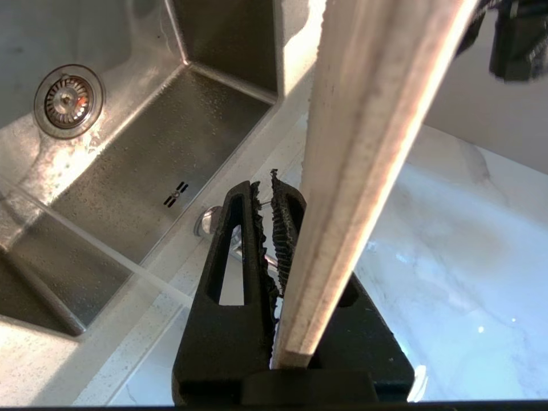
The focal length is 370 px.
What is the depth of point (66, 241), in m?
0.58
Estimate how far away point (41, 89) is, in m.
0.51
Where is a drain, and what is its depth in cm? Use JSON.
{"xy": [68, 97], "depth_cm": 55.4}
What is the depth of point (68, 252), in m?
0.57
